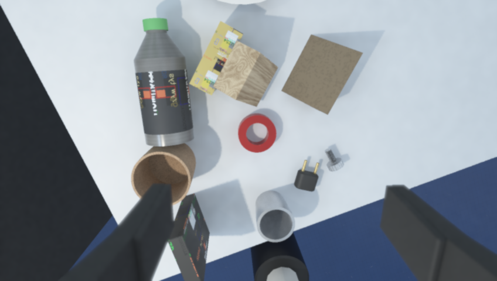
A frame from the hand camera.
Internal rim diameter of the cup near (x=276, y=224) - 0.046 m
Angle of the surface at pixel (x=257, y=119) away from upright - 90°
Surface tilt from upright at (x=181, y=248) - 90°
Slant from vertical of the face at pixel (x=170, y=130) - 76°
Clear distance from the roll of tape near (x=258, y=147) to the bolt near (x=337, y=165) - 0.078 m
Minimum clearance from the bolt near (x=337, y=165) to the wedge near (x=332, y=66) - 0.061 m
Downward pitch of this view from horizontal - 76°
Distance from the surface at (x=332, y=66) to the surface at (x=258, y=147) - 0.149 m
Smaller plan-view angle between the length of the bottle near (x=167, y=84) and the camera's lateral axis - 86°
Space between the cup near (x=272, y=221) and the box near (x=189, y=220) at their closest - 0.079 m
